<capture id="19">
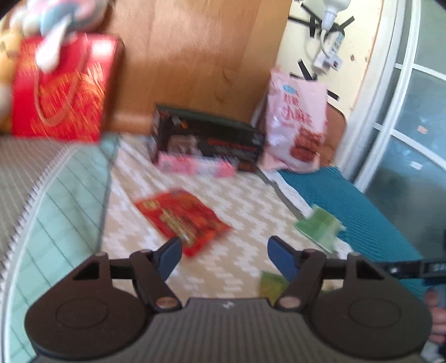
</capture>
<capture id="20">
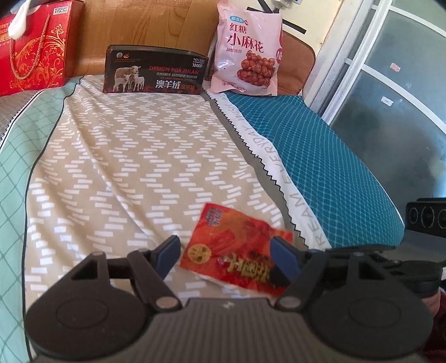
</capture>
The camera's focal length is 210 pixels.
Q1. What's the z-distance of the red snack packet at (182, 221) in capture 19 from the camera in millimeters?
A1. It's roughly 202 millimetres from the lens.

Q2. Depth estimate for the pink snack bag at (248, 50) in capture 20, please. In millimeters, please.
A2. Depth: 392 millimetres.

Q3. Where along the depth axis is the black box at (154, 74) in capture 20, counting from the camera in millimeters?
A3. 325 millimetres from the camera.

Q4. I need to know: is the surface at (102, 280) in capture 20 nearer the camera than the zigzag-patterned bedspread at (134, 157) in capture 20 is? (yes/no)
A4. Yes.

